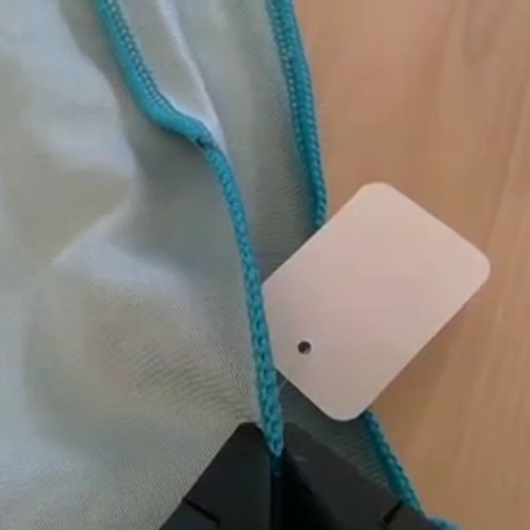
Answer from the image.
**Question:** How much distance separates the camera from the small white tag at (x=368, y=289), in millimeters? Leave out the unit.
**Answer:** 147

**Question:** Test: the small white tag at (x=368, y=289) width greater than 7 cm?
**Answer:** No

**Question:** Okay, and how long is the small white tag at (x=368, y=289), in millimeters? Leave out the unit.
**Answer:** 53

